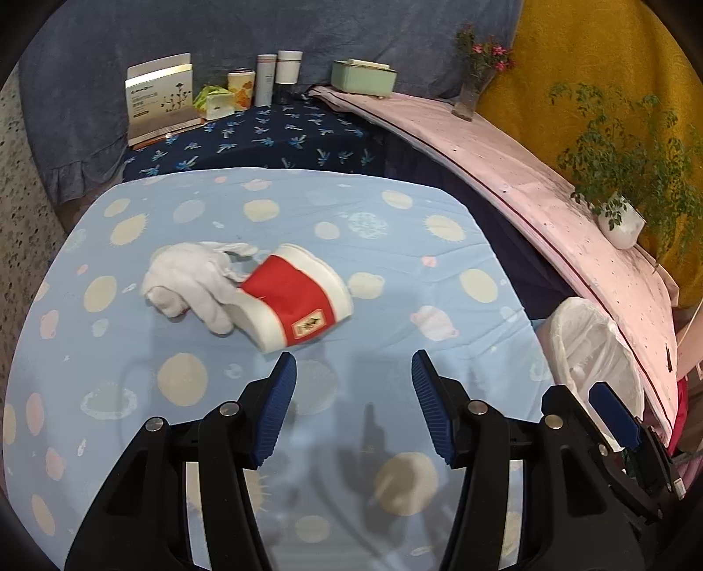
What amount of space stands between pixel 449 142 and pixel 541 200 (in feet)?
0.83

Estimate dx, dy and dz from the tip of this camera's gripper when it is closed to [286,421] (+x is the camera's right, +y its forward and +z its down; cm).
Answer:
(-4.9, 4.9, 6.7)

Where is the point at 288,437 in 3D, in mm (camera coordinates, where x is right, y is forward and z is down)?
(-47, 172, 112)

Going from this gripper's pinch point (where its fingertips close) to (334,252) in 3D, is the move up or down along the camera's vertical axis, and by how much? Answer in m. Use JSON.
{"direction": "up", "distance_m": 0.071}

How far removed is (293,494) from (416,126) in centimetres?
69.5

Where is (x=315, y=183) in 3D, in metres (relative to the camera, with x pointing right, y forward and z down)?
(-0.054, 0.377, -0.149)

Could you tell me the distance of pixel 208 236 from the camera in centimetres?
27.5

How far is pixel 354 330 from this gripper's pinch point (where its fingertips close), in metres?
0.11

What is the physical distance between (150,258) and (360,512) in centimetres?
32.2

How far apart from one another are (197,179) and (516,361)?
1.632ft

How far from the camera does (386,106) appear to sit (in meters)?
0.65

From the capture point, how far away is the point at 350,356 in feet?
0.73

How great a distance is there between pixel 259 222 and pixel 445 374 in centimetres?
26.3

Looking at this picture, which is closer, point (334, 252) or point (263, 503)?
point (263, 503)

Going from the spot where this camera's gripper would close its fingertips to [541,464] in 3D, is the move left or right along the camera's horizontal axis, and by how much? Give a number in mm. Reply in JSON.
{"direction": "right", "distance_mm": 54}

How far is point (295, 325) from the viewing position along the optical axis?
7.74 inches

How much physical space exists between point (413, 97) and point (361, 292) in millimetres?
1009

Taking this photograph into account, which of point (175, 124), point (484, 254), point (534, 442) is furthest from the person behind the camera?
point (175, 124)

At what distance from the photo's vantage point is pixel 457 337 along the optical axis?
0.26 metres

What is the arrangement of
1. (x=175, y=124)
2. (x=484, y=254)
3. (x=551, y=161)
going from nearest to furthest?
1. (x=484, y=254)
2. (x=175, y=124)
3. (x=551, y=161)

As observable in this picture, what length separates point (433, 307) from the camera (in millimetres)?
273

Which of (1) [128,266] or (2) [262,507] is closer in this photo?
(2) [262,507]

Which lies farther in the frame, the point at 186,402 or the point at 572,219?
the point at 572,219

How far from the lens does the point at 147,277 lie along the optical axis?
0.644 ft

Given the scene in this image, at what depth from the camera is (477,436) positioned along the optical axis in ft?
0.21

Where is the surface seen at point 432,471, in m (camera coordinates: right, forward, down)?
(0.063, 0.169, 0.147)

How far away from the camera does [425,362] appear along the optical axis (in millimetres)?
107
